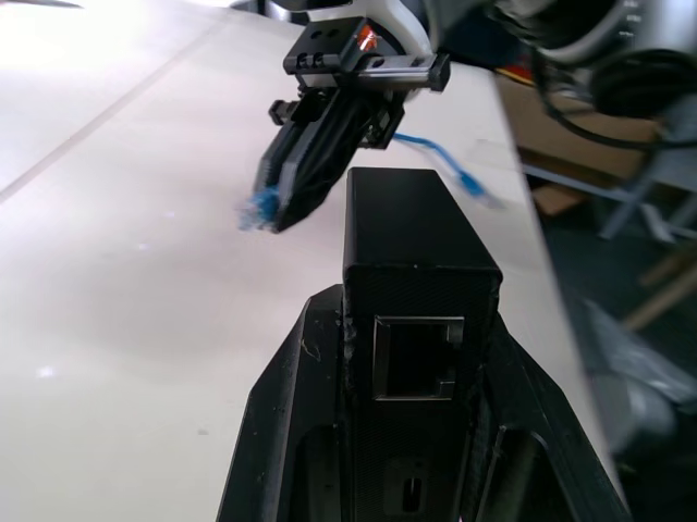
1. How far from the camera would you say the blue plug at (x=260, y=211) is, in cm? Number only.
17.4
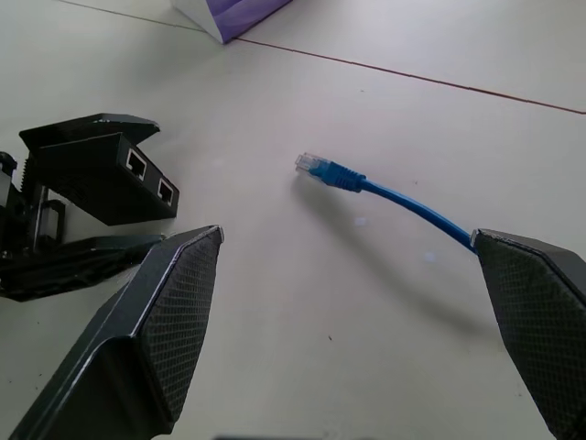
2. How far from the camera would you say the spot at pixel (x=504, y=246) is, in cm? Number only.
8.7
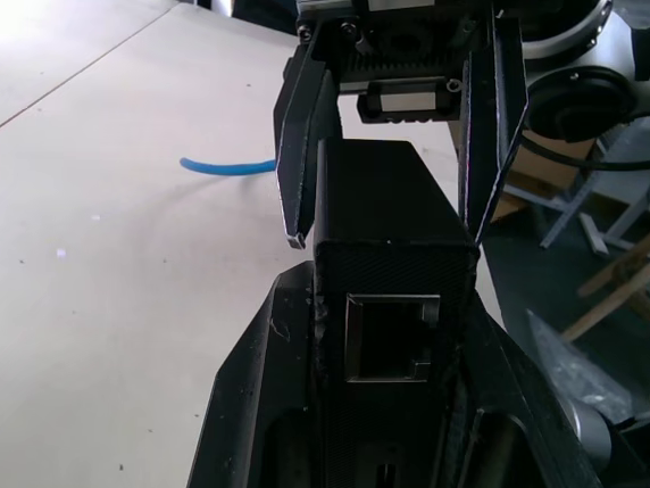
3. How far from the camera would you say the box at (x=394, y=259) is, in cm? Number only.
6.3
